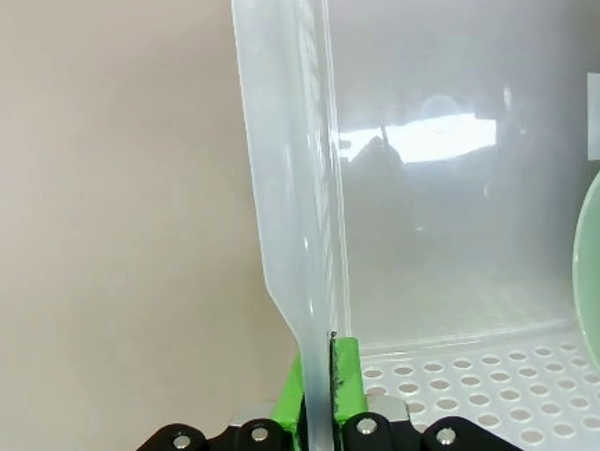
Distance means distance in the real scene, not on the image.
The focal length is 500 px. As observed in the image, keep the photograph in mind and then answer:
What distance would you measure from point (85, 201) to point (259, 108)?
0.495ft

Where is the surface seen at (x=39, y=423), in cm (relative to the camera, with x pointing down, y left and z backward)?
(11.8, 15.3, -25.4)

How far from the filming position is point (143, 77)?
20.6cm

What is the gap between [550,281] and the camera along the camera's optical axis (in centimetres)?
21.8

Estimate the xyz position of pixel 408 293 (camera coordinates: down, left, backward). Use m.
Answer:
(0.031, -0.049, -0.225)

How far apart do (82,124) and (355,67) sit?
0.12 m

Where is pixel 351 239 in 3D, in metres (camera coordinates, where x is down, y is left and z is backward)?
(0.006, -0.022, -0.218)

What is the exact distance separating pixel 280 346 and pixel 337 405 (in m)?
0.12

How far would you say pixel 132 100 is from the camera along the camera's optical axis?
209mm

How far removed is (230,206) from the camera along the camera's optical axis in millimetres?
219

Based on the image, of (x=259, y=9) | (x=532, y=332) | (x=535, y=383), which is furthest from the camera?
(x=532, y=332)

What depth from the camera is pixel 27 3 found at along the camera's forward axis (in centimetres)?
19.8

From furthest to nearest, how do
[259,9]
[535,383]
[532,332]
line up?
[532,332] → [535,383] → [259,9]

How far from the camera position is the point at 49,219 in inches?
8.77

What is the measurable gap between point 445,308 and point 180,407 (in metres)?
0.14

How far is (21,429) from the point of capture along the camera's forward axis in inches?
10.08

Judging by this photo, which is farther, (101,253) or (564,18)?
(101,253)

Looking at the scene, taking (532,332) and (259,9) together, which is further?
(532,332)

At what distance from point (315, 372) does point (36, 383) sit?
20.7 centimetres

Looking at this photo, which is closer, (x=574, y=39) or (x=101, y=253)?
(x=574, y=39)

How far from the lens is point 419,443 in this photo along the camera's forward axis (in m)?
0.10

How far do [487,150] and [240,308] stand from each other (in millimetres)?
132

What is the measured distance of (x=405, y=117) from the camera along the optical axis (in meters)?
0.20
